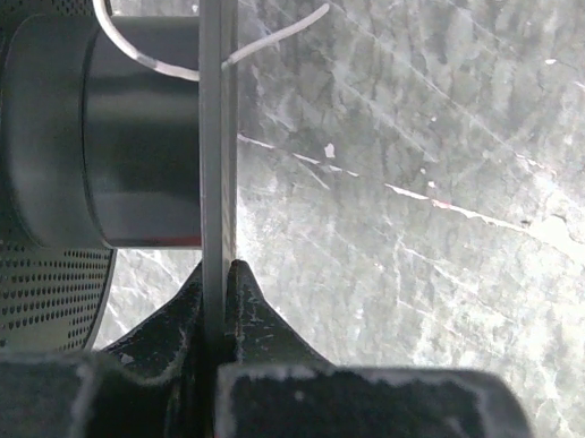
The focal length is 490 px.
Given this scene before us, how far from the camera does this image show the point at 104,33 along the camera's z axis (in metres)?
0.137

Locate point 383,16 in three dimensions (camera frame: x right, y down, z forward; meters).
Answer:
(0.048, -0.108, 0.264)

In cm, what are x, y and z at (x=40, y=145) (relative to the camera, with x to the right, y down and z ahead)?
(-6.9, -2.0, 12.8)

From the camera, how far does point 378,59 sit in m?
0.271

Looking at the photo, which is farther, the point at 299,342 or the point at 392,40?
the point at 392,40

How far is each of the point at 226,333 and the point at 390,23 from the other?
0.224 meters

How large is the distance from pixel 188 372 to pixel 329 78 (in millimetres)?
240

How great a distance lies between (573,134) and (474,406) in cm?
25.7

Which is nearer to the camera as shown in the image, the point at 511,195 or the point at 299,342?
the point at 299,342

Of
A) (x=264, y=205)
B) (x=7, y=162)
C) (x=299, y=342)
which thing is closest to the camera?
(x=299, y=342)

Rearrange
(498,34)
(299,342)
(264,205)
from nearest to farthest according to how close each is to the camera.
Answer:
(299,342) → (498,34) → (264,205)

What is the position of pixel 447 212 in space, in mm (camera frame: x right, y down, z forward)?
(86, -4, 282)

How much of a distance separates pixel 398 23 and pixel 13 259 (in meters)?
0.220

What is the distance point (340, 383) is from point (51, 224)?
0.132 meters

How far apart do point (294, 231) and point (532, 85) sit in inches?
6.05

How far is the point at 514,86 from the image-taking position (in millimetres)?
254

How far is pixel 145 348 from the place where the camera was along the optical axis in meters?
0.079

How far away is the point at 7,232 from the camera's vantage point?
0.131m

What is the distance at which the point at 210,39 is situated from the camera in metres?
0.075

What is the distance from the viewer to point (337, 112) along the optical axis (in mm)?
286

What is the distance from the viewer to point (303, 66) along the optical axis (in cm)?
28.5

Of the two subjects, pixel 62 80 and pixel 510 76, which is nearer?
pixel 62 80

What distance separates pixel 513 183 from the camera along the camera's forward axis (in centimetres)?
26.7
